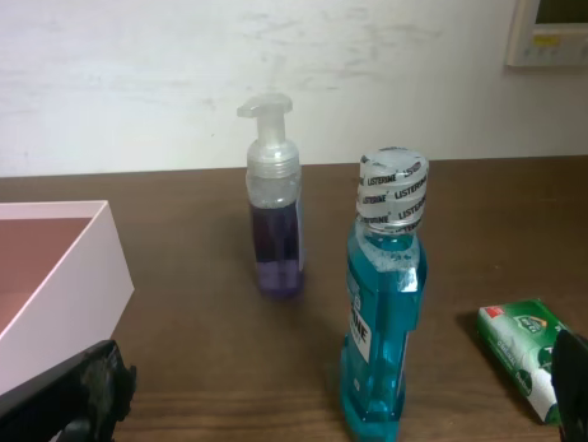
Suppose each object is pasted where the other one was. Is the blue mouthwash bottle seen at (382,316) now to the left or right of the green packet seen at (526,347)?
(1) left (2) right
2
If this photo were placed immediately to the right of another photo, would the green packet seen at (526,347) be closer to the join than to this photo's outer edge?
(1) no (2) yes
1
